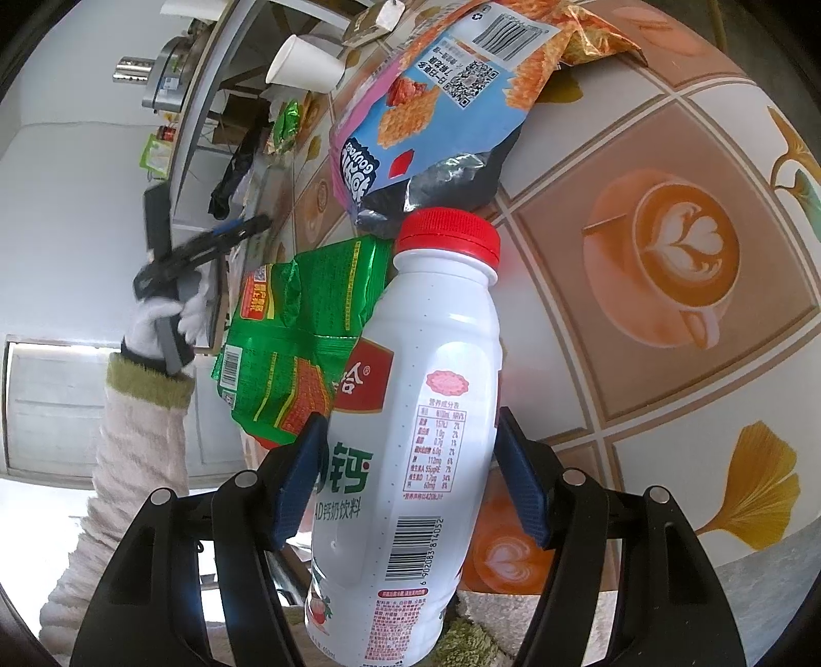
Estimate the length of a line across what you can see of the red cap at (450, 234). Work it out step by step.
True size ≈ 3.7 cm
Edges: (402, 226), (500, 244)
Size in the image = √((500 - 402)² + (244 - 226)²) = 100 px
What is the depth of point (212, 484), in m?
1.586
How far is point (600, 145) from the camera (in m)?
0.090
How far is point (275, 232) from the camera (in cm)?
36.4
